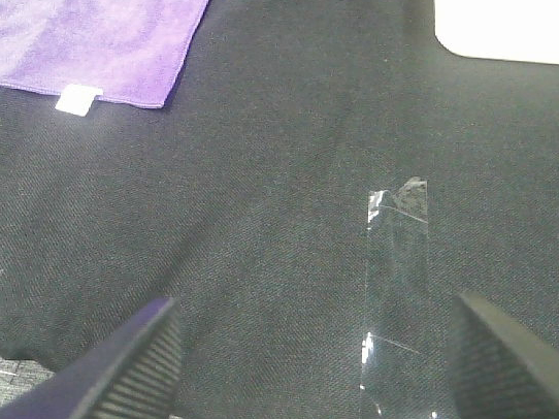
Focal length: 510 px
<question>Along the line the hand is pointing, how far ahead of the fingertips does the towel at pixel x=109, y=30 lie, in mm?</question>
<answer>407mm</answer>
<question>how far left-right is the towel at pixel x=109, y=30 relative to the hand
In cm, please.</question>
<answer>left 17.9cm</answer>
